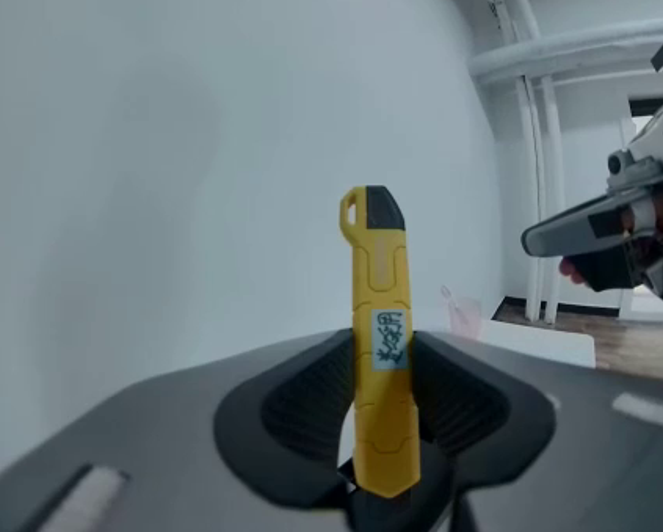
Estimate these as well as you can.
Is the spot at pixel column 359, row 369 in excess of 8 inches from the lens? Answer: No.
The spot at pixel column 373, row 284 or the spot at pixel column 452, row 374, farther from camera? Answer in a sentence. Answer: The more distant is the spot at pixel column 373, row 284.
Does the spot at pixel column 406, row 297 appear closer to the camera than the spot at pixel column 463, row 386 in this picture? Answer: No.
